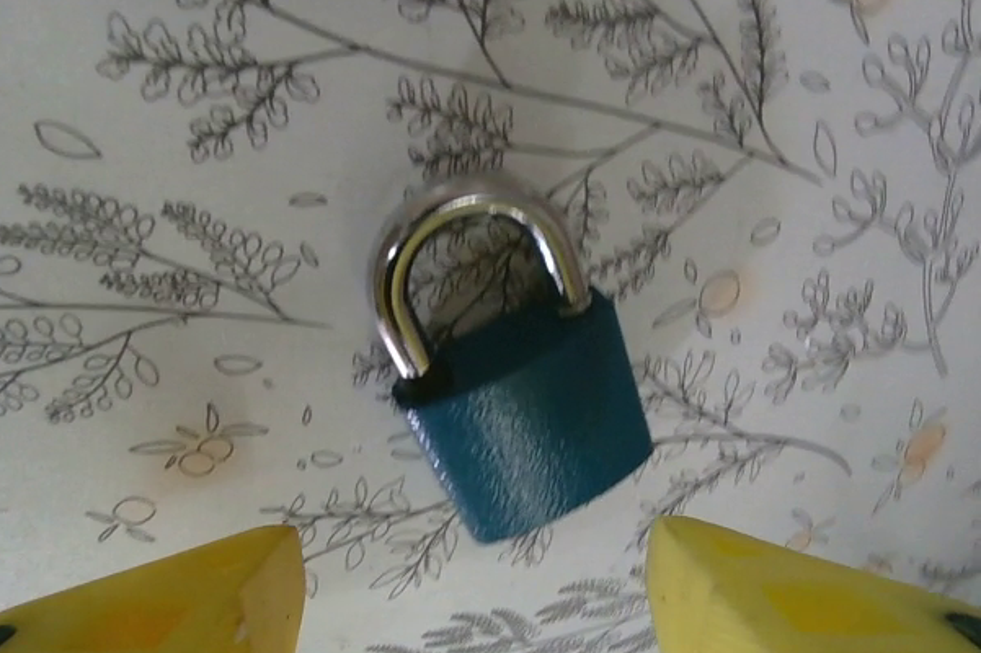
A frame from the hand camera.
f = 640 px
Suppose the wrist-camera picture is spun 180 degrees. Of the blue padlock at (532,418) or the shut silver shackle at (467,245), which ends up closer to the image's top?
the blue padlock
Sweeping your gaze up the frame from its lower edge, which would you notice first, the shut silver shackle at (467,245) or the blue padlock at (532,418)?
the blue padlock
